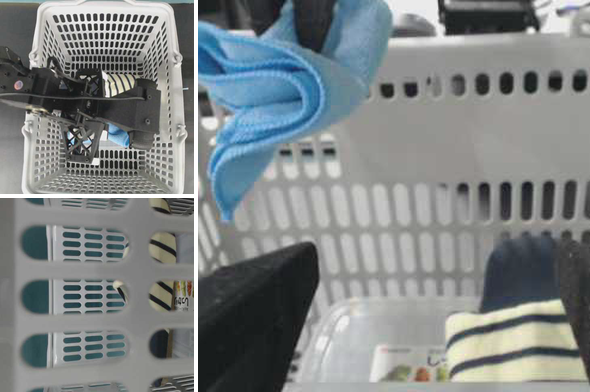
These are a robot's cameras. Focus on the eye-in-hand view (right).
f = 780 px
Going straight from the printed label near [404, 350] to pixel [588, 313] covers 37 centimetres.
The camera is separated from the printed label near [404, 350] by 50 centimetres.
The camera is separated from pixel [309, 364] by 50 centimetres.
Between pixel [270, 370] and pixel [473, 127], the one closer to the camera is pixel [270, 370].
